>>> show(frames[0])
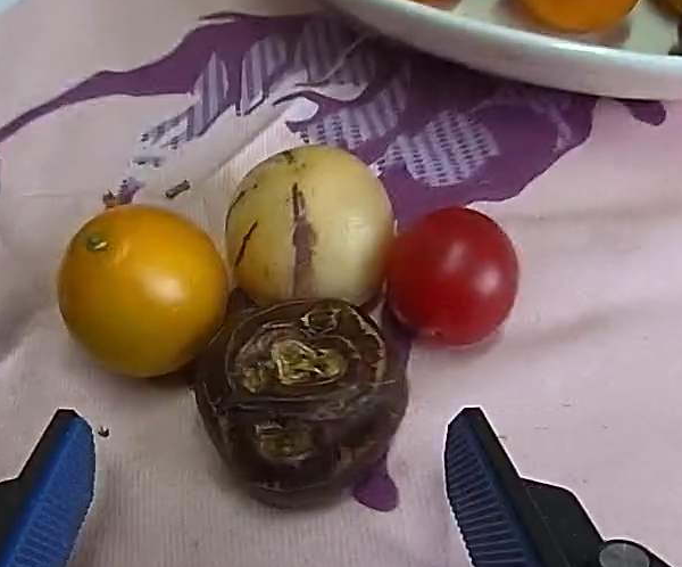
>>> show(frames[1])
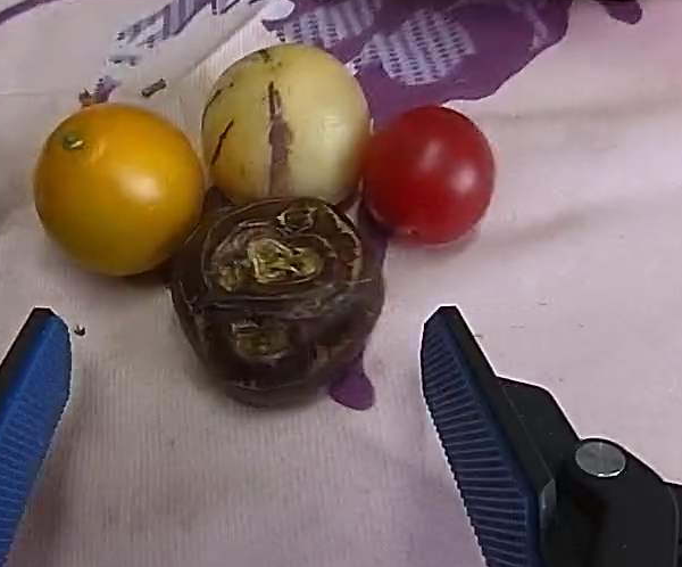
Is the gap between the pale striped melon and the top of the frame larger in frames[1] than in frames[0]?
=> No.
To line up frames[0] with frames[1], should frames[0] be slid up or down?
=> Up.
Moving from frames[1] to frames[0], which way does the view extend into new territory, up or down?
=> Up.
